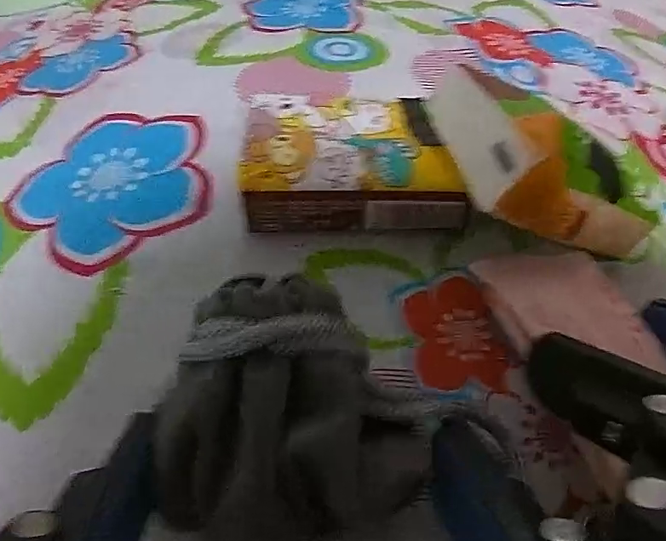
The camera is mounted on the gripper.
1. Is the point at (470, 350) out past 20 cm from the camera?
no
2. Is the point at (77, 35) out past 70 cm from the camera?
no
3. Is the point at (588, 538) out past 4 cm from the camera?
yes
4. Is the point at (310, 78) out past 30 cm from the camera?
no
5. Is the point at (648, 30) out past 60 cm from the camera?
no
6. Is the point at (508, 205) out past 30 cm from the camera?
no
